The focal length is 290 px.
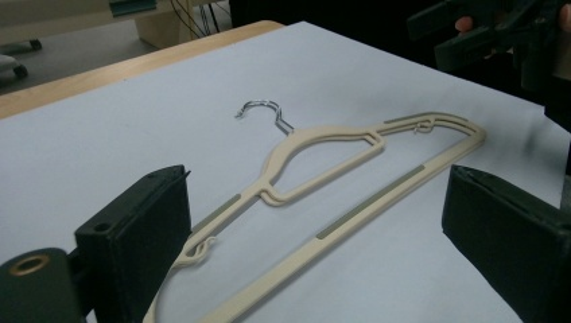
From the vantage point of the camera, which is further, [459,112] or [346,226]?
[459,112]

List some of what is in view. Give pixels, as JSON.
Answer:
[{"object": "hanger", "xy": [330, 135]}]

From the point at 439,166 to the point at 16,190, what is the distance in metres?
0.402

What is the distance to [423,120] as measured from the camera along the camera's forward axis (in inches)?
14.72

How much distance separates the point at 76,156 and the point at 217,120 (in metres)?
0.146

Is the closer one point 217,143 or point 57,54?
point 217,143

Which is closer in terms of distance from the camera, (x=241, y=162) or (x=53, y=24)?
(x=241, y=162)

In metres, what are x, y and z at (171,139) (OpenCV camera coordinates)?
(-0.123, -0.024, 0.314)

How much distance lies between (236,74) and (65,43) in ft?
6.346

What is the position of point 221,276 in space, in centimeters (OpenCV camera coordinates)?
(-4.6, 8.3, 21.0)

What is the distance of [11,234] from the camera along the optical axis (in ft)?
0.719

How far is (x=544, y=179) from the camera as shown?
313 mm

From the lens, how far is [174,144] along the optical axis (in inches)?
12.13

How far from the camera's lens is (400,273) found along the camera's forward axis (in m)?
0.222

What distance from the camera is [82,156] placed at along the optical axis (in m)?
0.284

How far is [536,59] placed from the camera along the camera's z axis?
260 mm

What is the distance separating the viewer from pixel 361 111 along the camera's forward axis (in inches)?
15.17

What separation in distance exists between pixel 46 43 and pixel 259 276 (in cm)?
223.1
